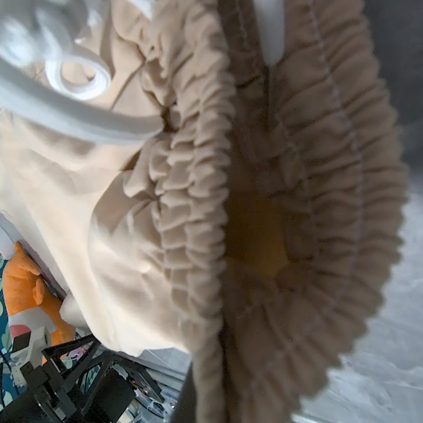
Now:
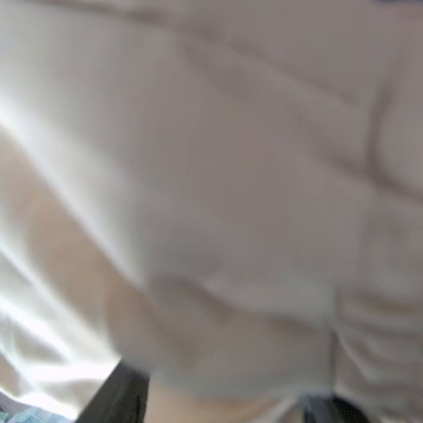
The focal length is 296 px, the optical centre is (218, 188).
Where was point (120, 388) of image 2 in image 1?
on the gripper
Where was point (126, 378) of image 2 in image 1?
on the gripper
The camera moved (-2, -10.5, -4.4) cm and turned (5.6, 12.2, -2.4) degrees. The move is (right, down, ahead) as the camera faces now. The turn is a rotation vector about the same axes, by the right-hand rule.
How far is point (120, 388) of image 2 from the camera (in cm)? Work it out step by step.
In image 1: it moves with the camera, so can't triangulate
Depth by eye ~ 7.2 cm
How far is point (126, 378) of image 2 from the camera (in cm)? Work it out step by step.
In image 1: it moves with the camera, so can't triangulate
Depth by eye ~ 7.5 cm
